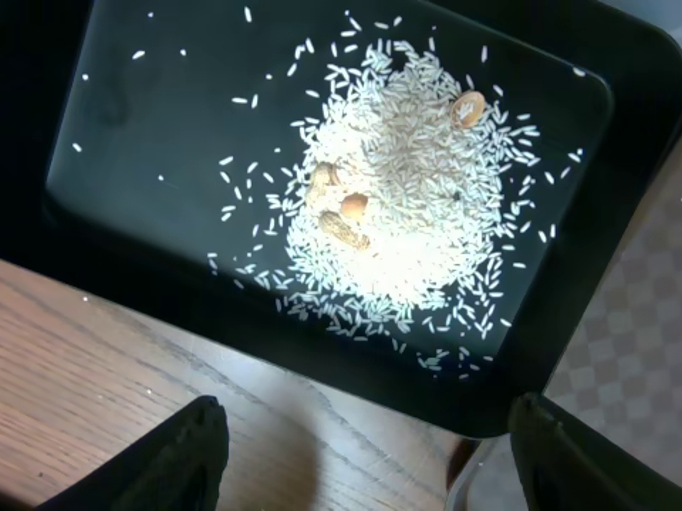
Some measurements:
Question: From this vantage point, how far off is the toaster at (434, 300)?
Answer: no toaster visible

Question: Find the black tray and give the pixel.
Answer: (22, 213)

